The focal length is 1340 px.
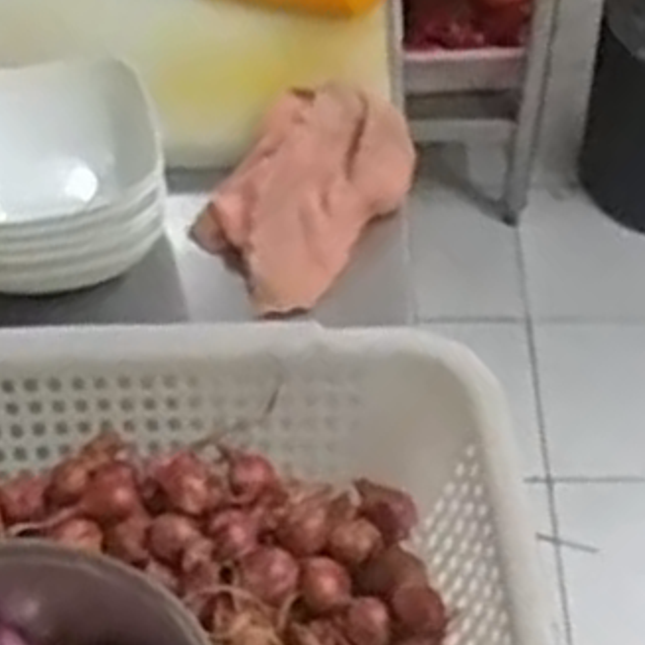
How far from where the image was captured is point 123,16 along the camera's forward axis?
3.352 ft

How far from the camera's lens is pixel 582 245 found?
2.13 meters

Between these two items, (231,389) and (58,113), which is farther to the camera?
(58,113)

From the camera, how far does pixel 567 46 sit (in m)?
2.21

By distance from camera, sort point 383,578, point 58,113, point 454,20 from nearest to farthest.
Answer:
point 383,578 < point 58,113 < point 454,20

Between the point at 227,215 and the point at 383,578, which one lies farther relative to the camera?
the point at 227,215

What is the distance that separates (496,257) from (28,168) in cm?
139.1

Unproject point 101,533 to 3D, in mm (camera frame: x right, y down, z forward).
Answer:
(-111, 106, 665)

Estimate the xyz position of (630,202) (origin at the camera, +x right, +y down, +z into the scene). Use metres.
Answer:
(0.475, -0.183, 2.120)

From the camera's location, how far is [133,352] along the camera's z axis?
66.5 cm

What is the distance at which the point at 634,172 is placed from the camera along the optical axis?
2077 millimetres

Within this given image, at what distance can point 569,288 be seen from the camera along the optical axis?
2.11 m

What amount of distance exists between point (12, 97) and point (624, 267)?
1.41m

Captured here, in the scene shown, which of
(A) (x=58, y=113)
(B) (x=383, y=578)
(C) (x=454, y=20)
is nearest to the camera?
(B) (x=383, y=578)

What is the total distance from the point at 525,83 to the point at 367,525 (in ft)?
4.45

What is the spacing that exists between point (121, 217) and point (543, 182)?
1.40 m

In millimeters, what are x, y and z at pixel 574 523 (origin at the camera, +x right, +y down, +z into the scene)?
(333, 266, 1764)

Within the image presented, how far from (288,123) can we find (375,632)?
1.278 ft

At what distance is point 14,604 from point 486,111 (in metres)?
1.51

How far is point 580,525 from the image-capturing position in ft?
5.78

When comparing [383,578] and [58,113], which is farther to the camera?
[58,113]

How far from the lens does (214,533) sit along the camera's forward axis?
0.67 metres

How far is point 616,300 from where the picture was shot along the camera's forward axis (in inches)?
82.68
